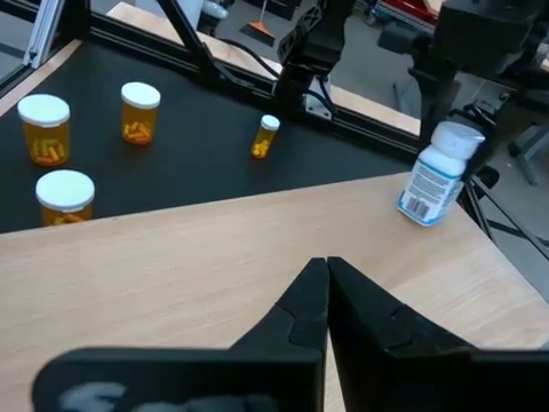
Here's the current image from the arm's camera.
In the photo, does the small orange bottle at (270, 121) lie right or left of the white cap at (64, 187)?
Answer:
right
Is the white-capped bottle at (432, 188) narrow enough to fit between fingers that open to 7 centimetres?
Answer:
yes
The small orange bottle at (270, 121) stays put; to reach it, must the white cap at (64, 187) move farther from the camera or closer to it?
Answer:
farther
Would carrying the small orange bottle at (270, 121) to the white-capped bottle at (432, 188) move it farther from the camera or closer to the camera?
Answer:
closer
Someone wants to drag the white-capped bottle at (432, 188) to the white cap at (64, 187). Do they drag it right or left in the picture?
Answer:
left
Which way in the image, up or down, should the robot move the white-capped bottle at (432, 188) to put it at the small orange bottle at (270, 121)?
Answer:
up
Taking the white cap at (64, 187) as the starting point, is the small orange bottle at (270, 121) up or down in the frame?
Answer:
up
